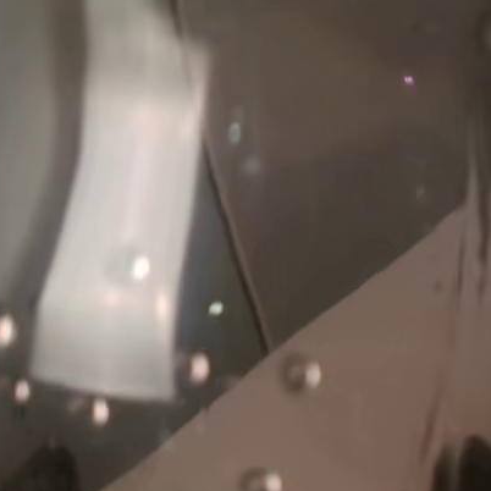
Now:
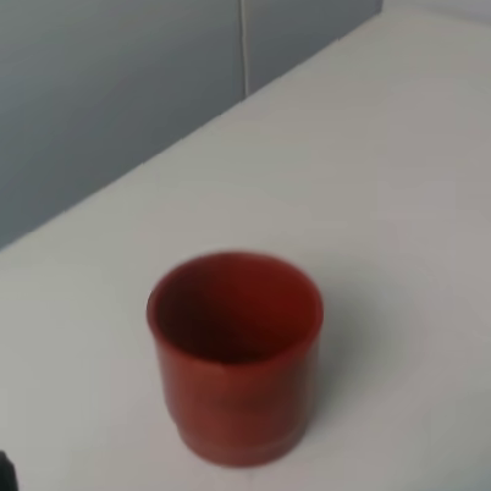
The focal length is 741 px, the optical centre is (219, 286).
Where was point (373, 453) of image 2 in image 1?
out of view
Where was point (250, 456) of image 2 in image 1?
out of view
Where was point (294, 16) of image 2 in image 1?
out of view
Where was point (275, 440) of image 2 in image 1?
out of view
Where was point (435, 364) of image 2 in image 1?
out of view
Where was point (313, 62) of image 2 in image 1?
out of view
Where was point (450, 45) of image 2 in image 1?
out of view
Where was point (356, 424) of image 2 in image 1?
out of view
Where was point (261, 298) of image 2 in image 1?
out of view
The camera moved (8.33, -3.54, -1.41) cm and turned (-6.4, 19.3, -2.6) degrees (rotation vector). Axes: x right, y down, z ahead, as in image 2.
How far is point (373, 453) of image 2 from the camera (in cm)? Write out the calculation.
In image 1: out of view, so can't triangulate
Depth by eye ≈ 38.7 cm
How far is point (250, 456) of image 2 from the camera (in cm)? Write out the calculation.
In image 1: out of view, so can't triangulate
Depth by eye ≈ 37.2 cm
